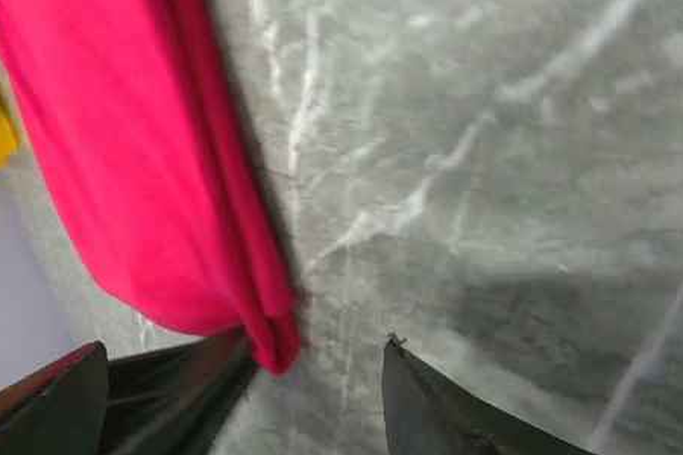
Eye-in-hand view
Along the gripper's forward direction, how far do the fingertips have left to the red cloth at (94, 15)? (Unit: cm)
around 11.9 centimetres
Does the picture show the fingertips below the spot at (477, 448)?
no
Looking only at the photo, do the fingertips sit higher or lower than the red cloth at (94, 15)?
lower
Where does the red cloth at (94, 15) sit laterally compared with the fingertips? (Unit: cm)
left by 5.4 centimetres
